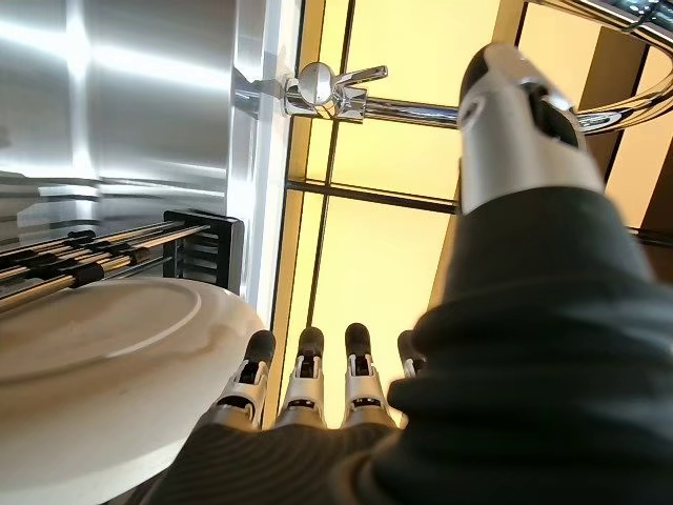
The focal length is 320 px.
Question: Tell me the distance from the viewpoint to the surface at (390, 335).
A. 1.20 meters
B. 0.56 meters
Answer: B

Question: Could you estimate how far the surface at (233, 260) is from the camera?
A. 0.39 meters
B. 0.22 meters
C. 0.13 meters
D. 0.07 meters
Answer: A

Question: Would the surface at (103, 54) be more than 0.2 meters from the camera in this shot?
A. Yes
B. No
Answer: A

